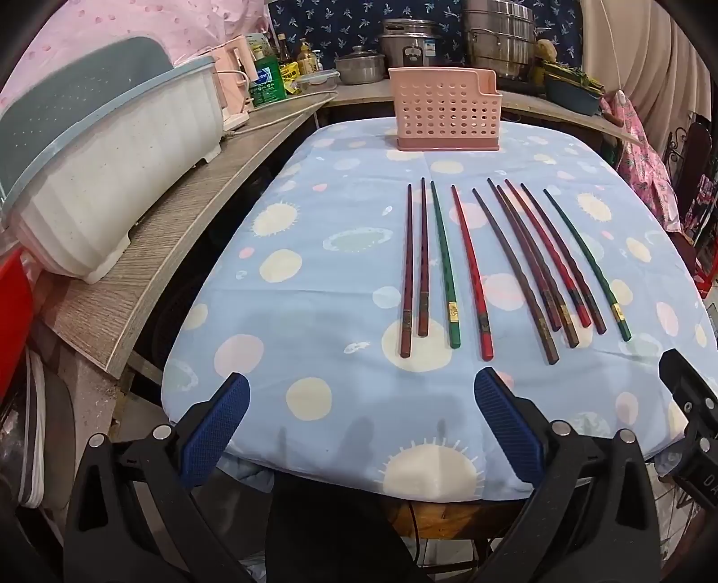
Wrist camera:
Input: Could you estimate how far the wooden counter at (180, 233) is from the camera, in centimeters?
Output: 24.7 centimeters
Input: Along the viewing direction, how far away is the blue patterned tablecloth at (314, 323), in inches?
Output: 9.1 inches
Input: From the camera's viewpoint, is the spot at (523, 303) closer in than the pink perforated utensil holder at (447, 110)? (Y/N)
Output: Y
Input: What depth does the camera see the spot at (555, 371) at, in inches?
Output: 6.6 inches
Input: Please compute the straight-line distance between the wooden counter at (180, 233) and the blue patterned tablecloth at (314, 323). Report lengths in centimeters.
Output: 18.0 centimeters
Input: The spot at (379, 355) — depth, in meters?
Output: 0.204 meters
